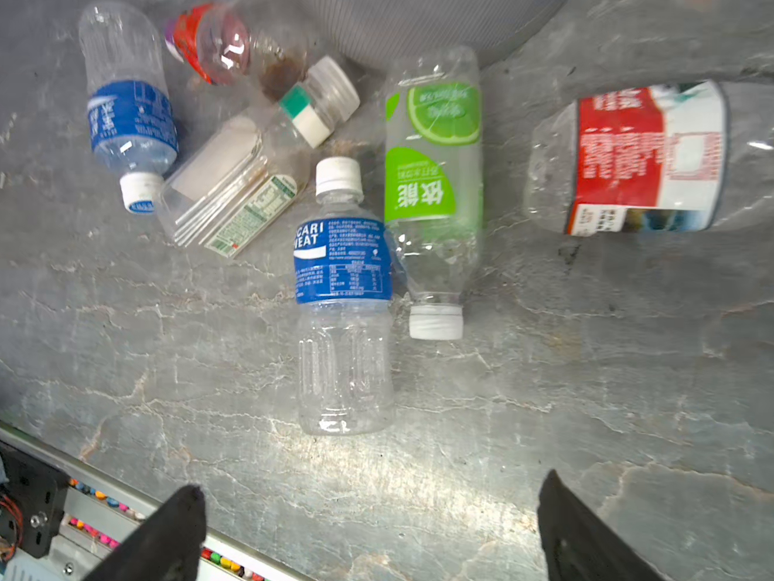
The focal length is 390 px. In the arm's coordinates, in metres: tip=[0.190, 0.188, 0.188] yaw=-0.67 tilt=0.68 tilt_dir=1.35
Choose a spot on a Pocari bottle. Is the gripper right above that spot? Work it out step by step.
Pocari bottle: pixel (342, 284)
Where the gripper would land: (456, 398)
Offset right in the picture ≈ -0.056 m
Offset up in the picture ≈ 0.066 m
Picture right, in the arm's axes = (cos(yaw), sin(yaw)) = (cos(-0.67), sin(-0.67)) = (0.784, -0.621)
Picture up, in the arm's axes = (-sin(yaw), cos(yaw)) = (0.621, 0.784)
Move = offset right × picture right + offset up × picture up = -0.056 × (0.784, -0.621) + 0.066 × (0.621, 0.784) = (-0.003, 0.087) m
Target = tip + move = (0.190, 0.188) + (-0.003, 0.087) = (0.187, 0.275) m
Length of the move = √((-0.003)² + 0.087²) = 0.087 m
Lined up (within 0.02 m)? 0.087 ≥ 0.02, so no
